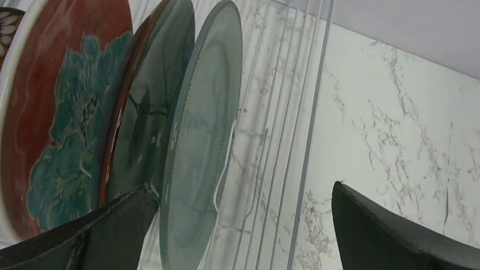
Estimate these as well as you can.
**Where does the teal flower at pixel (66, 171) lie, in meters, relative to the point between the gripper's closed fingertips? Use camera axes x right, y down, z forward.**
(-0.144, -0.001, 0.133)

